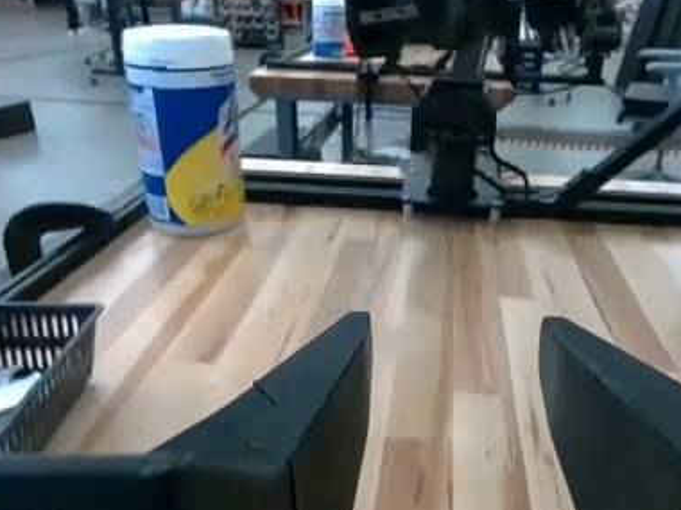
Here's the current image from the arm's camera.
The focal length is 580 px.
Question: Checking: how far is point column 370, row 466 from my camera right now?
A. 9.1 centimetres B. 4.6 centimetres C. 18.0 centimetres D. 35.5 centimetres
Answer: D

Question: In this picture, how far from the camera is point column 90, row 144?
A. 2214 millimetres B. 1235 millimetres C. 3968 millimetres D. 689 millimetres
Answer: C

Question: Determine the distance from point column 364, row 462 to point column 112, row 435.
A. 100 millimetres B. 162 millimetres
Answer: B

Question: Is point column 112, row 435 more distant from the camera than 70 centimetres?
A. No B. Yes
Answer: A

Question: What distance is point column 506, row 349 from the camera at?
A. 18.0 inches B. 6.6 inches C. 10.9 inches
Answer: A

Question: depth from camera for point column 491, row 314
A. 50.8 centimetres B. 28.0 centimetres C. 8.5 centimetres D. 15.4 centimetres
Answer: A

